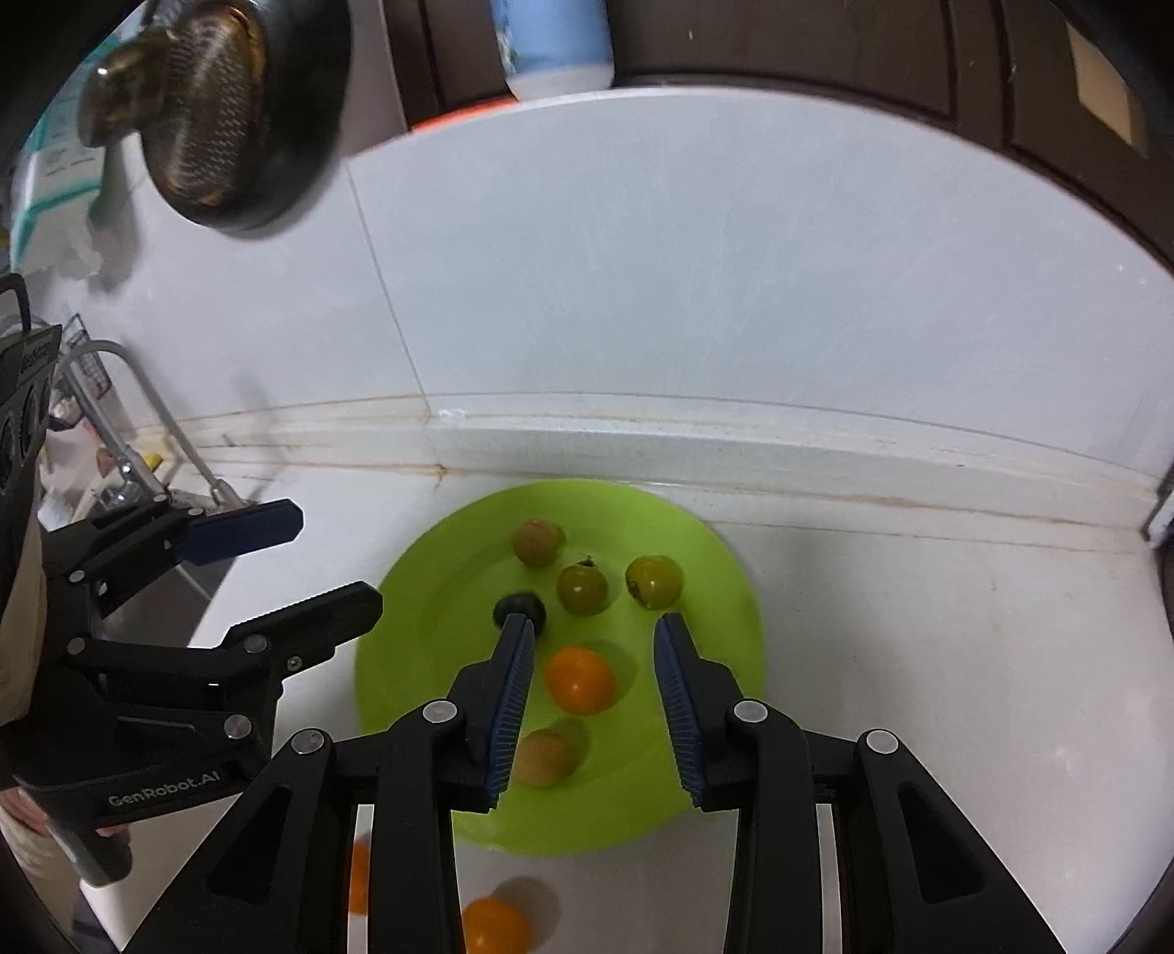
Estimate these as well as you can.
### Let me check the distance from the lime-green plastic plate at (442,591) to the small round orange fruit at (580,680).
They're about 10.8 centimetres apart.

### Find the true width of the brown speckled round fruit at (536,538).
2.7 centimetres wide.

